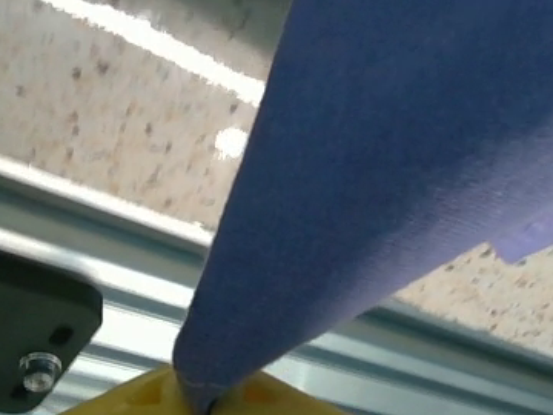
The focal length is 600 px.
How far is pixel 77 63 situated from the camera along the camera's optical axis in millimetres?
134

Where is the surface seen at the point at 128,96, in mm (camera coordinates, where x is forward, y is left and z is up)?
(143, 36, 27)

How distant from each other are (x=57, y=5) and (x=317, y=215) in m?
0.082

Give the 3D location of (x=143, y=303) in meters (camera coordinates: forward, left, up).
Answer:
(0.198, 0.044, -0.032)

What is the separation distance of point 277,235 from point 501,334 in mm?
201

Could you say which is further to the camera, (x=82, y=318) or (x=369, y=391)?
(x=369, y=391)

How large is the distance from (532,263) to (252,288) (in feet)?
0.568

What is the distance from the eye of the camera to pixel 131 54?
13.5 centimetres

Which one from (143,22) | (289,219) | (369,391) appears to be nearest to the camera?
(289,219)

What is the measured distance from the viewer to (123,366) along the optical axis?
0.713ft

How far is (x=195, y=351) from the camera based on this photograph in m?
0.077

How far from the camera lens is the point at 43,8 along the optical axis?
0.123m

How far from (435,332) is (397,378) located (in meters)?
0.029

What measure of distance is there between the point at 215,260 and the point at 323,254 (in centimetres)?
1.4

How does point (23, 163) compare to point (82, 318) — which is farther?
point (82, 318)

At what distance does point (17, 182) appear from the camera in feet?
0.508

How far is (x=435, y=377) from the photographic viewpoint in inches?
10.50

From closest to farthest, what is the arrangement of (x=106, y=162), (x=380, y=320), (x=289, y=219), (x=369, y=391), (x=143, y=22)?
(x=289, y=219)
(x=143, y=22)
(x=106, y=162)
(x=380, y=320)
(x=369, y=391)

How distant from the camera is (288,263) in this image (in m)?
0.078

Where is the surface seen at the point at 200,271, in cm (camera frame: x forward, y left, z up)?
(19.3, 2.5, -2.0)

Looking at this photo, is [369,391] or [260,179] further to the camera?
[369,391]

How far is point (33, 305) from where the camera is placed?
0.178 metres

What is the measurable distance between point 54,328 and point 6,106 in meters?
0.082
